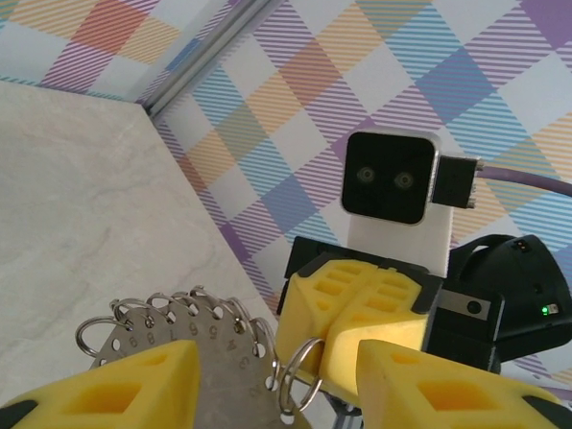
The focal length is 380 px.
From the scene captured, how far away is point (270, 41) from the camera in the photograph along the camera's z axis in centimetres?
71.3

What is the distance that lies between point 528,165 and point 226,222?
0.555 m

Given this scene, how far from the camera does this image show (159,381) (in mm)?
69

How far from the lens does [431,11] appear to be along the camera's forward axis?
24.17 inches

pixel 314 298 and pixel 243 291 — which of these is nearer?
pixel 314 298

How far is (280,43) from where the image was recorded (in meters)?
0.707

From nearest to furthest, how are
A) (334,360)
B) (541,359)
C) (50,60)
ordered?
(334,360) < (50,60) < (541,359)

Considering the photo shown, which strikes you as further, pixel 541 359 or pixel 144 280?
pixel 541 359

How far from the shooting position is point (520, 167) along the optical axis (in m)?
0.603

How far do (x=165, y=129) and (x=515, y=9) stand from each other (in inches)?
26.34

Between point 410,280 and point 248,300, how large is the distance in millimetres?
537

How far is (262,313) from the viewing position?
26.83 inches

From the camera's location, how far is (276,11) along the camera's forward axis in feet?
2.297

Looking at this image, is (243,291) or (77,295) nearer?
(77,295)

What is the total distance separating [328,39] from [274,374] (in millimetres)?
673

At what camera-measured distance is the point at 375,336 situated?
11.2 cm

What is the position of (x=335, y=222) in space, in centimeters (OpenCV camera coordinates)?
(9.3, 1.5, 71.9)

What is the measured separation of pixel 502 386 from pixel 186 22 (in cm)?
72.4

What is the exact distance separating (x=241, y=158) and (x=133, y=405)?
2.375 ft

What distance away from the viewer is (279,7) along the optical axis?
0.697 metres

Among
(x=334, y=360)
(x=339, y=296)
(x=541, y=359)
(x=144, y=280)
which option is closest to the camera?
(x=334, y=360)

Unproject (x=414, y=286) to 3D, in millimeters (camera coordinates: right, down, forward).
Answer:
(49, 28, 146)

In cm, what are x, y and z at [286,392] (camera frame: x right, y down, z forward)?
(0.0, 5.1, 10.7)
